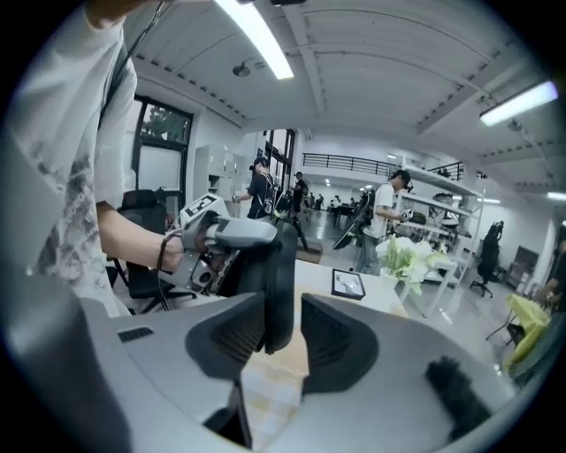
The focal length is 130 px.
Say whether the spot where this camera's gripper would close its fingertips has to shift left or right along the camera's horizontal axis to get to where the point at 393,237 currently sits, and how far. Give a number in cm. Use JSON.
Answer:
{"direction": "right", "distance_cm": 30.1}

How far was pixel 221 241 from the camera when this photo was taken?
0.151 meters

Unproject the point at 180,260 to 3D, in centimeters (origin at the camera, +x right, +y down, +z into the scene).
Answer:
(-14.0, 4.5, 14.8)

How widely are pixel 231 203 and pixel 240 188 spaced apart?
41.5 centimetres

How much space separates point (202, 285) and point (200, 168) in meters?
2.380

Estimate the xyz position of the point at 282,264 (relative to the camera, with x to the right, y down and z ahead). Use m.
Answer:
(-0.003, 0.039, 0.134)

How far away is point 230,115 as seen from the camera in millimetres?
2198

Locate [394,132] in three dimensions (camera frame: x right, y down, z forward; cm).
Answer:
(203.4, -176.2, 173.5)

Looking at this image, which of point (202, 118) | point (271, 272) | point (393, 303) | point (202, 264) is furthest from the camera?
point (202, 118)

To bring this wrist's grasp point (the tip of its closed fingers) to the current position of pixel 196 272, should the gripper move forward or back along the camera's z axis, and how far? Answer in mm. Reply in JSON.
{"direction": "forward", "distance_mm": 38}

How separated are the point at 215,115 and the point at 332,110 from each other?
7.335 ft

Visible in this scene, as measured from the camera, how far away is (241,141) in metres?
2.844

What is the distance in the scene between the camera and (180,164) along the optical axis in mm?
1904

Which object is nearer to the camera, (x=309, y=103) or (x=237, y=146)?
(x=309, y=103)

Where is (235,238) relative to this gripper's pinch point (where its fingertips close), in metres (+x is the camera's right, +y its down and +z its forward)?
(-0.049, -0.040, 0.037)

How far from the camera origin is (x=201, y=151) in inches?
70.95

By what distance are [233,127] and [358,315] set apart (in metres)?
3.533

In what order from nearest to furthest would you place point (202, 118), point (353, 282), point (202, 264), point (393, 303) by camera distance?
point (202, 264) < point (393, 303) < point (353, 282) < point (202, 118)

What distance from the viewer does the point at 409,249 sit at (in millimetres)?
238

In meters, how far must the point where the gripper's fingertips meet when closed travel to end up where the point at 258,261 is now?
0.042

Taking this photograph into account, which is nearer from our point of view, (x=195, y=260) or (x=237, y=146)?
(x=195, y=260)

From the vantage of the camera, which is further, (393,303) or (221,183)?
(221,183)

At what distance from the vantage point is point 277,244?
141 mm

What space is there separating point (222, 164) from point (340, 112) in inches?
93.31

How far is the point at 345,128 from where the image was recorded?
2.082m

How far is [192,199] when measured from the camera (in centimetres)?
205.3

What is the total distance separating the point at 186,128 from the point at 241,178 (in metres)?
1.455
